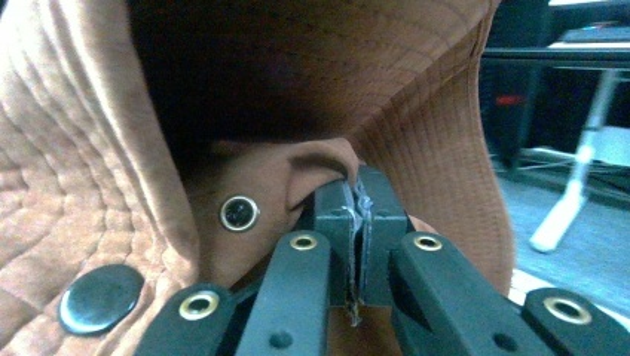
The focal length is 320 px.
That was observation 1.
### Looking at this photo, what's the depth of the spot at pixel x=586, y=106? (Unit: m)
1.52

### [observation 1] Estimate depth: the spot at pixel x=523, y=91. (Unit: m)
1.54

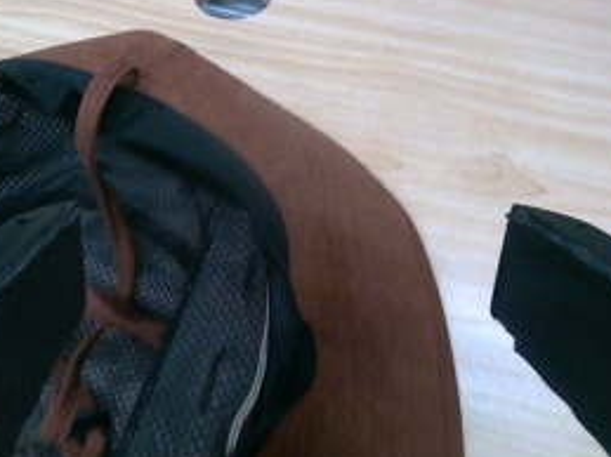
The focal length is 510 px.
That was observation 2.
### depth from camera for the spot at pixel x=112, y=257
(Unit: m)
0.21

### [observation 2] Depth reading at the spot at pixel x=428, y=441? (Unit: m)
0.20

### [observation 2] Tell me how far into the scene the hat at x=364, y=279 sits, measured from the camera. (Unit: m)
0.21

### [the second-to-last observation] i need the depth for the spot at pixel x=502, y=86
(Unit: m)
1.60

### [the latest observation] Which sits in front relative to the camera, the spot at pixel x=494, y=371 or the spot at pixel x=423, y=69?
spot at pixel x=494, y=371

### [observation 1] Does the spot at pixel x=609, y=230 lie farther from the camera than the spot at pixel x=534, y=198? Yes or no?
No.

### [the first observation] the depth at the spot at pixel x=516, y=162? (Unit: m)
1.71

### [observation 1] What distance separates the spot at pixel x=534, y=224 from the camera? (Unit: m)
1.39

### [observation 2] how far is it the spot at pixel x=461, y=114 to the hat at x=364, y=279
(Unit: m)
0.12

